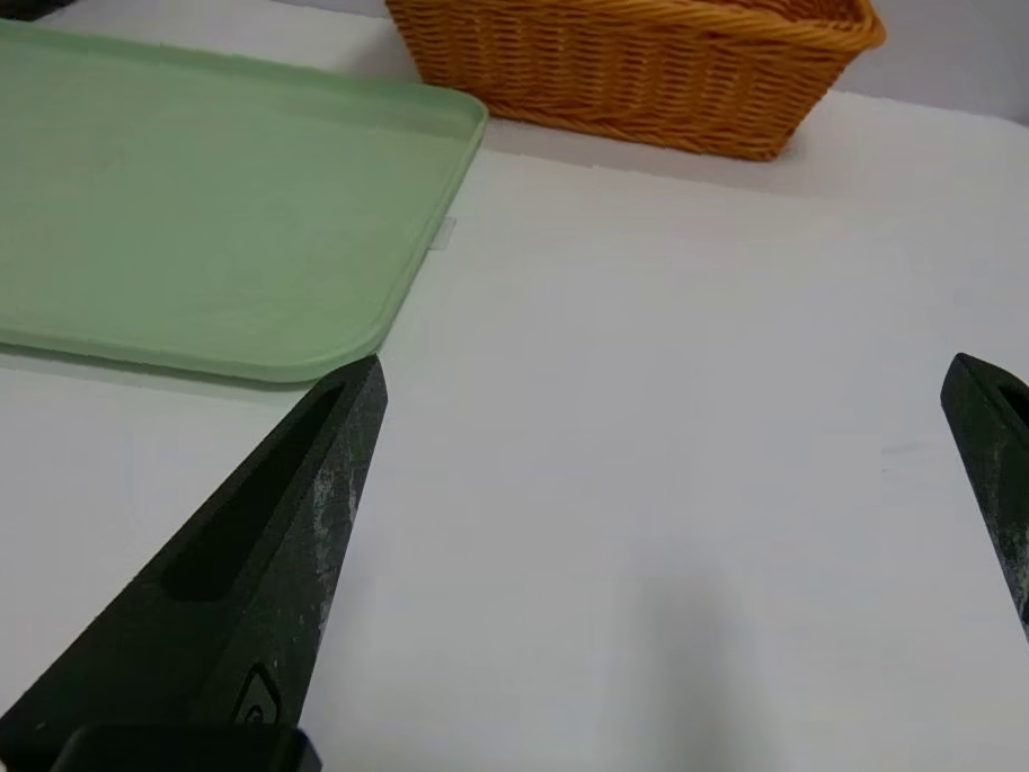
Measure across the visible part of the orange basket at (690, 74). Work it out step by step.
Physical size ≈ 24.1 cm
Edges: (424, 80), (835, 80)
Size in the image = 835 - 424 = 411 px
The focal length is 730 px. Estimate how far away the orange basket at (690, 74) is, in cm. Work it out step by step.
Distance from the camera = focal length * physical size / size in the image = 730 * 24.1 / 411 = 42.8 cm
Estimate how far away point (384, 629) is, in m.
0.197
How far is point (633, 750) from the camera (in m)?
0.181
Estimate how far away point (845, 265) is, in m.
0.370
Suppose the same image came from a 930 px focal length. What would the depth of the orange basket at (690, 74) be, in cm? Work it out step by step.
Distance from the camera = focal length * physical size / size in the image = 930 * 24.1 / 411 = 54.5 cm
